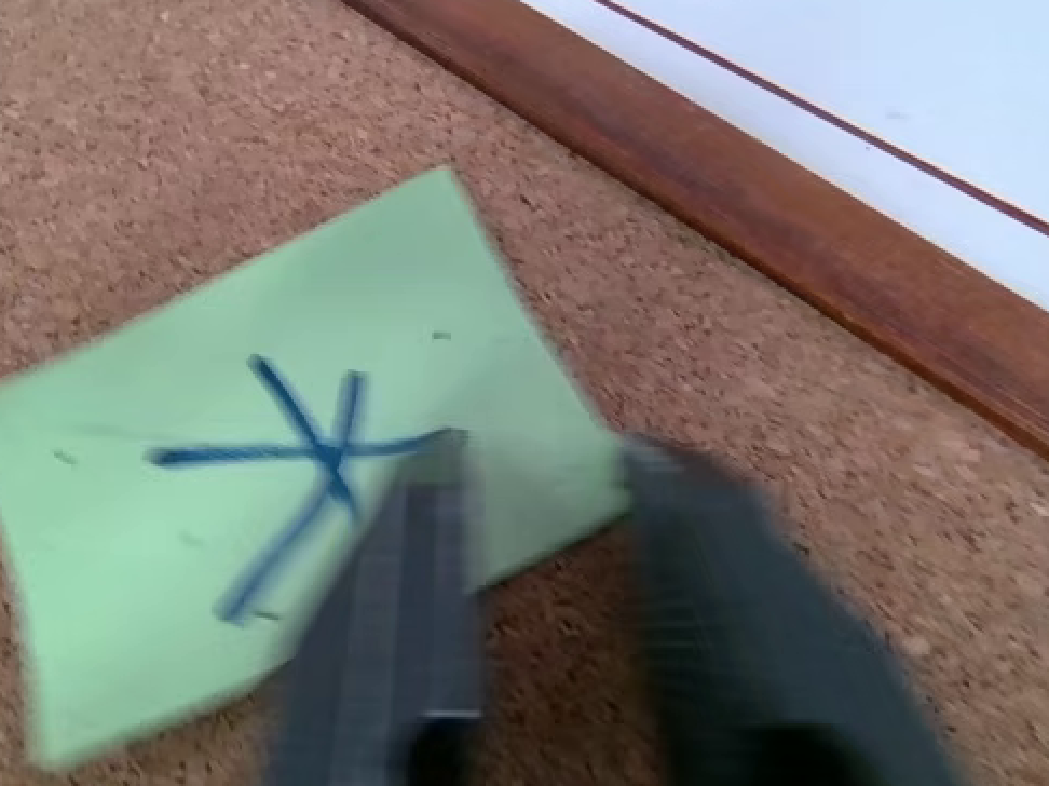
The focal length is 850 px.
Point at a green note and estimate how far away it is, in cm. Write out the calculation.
Position in the image: (180, 521)
Edge pixels: (17, 593), (541, 338)
Size in pixels = √((541 - 17)² + (593 - 338)²) = 583 px
Real size ≈ 7.5 cm
Depth = focal length × real size / size in pixels = 850 × 7.5 / 583 = 10.9 cm
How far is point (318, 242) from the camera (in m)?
0.126
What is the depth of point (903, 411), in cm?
10.9
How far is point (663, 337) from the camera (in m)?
0.116
